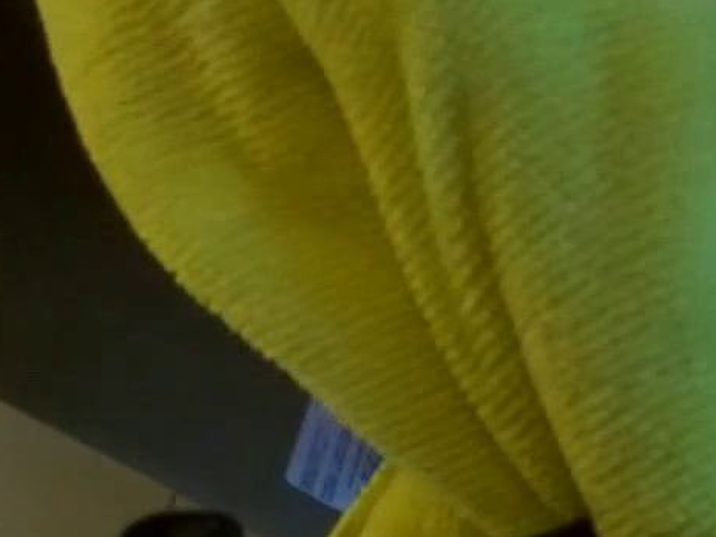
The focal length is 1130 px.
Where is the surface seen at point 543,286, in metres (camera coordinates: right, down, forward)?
(0.020, 0.002, 0.121)

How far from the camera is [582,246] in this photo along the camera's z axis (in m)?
0.12

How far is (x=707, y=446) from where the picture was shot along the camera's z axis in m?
0.12

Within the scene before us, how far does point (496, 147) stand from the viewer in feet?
0.40

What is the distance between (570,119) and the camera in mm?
123

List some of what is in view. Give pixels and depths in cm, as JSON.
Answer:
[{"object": "bunched towel", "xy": [523, 145], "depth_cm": 12.2}]

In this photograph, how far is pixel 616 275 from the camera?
12.0 cm

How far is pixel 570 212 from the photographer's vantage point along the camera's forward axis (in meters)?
0.12

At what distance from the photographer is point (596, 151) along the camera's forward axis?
0.403 ft

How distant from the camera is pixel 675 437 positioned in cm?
11.8
